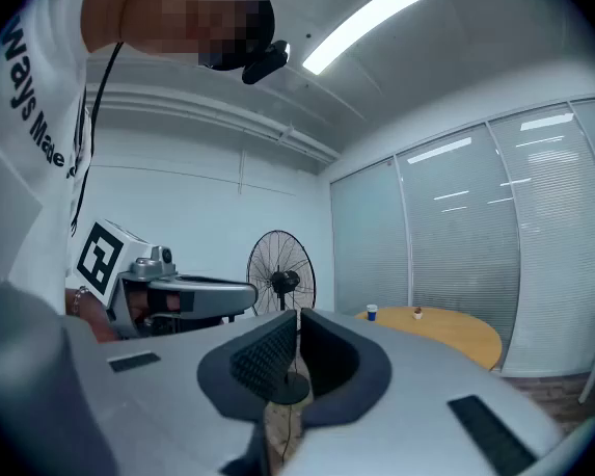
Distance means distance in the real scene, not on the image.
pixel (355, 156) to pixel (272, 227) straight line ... 1.6 m
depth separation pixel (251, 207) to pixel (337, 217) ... 0.4 m
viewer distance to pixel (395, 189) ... 1.6 m
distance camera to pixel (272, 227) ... 2.1 m
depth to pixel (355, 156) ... 2.1 m
